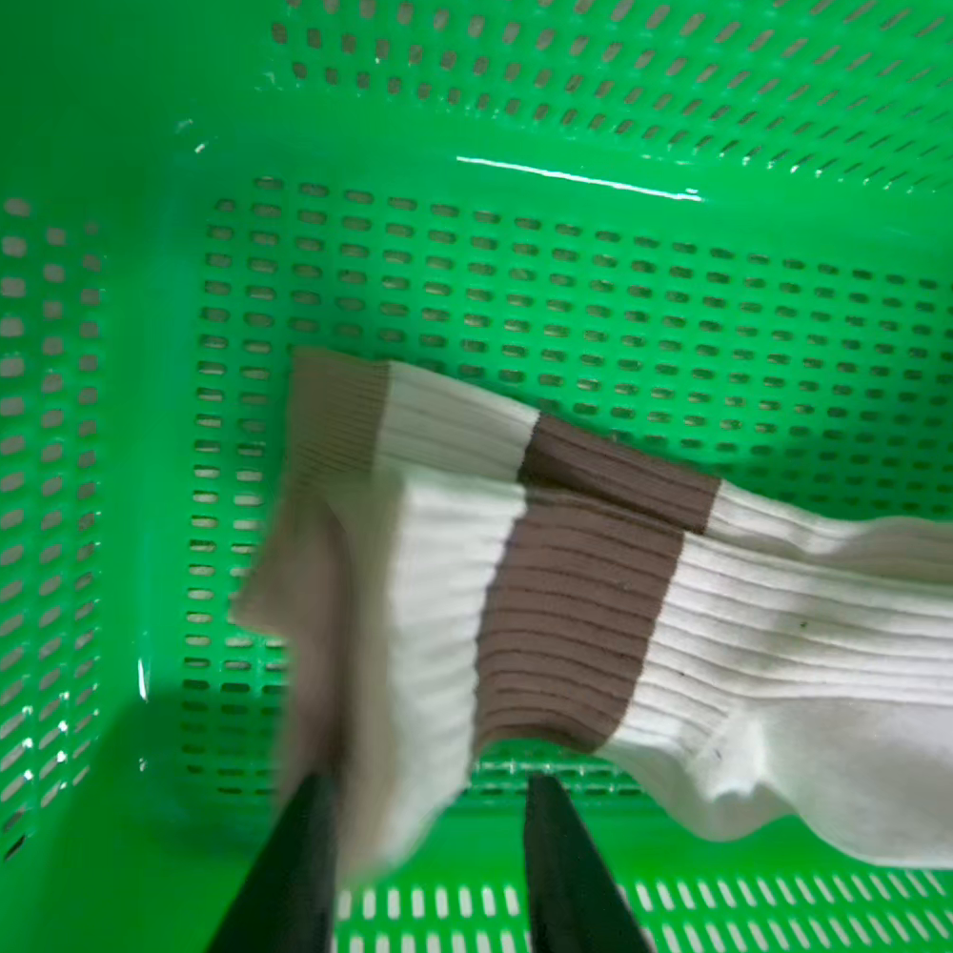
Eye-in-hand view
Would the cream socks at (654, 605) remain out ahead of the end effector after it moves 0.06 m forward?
yes
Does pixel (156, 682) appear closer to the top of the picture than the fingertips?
yes
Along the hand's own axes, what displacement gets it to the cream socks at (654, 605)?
0.06 m right / 0.03 m down / 0.07 m forward
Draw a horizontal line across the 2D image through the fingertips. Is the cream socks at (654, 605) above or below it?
above
